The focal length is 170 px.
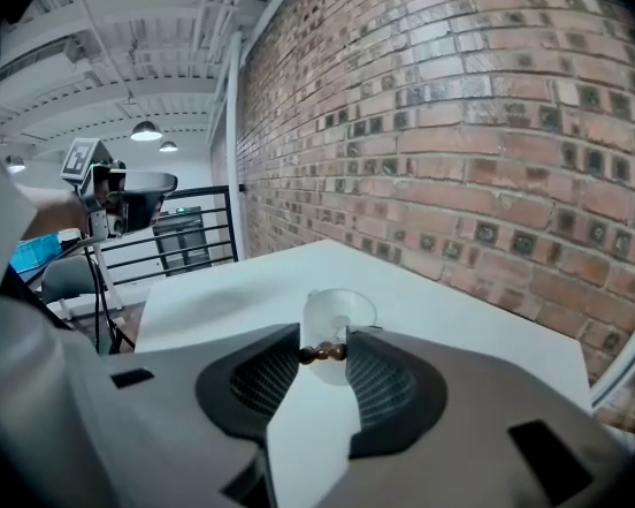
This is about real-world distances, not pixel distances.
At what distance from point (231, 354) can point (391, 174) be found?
1.619ft

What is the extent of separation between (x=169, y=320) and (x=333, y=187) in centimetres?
61.9

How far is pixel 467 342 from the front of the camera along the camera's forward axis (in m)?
0.216

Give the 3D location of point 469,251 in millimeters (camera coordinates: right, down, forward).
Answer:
(334, 1, 307)

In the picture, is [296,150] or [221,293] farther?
[296,150]

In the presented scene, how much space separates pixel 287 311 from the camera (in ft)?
1.045

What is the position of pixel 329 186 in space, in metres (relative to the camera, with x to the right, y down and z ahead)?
(0.046, -0.259, 0.629)

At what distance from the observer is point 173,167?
12.232ft

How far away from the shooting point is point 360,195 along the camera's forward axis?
20.50 inches

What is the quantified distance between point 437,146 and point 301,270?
17.83 inches

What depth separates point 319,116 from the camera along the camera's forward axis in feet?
1.865

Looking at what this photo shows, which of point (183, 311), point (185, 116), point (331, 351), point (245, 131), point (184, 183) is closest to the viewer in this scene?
point (331, 351)

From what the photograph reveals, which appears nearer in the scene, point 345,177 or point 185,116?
point 345,177

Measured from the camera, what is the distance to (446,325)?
0.848 ft

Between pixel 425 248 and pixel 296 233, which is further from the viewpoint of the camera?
pixel 296 233

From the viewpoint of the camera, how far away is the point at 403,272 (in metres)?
0.442

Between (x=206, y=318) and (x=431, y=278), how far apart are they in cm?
51.6

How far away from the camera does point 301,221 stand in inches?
33.59

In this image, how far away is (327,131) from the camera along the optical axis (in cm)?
55.9

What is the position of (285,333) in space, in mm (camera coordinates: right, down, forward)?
(-19, 48, 99)

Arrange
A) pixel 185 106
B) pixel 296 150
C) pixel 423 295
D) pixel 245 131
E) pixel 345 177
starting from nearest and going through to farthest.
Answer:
pixel 423 295
pixel 345 177
pixel 296 150
pixel 245 131
pixel 185 106

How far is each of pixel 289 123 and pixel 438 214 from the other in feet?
2.700

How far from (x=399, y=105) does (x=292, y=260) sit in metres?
0.528
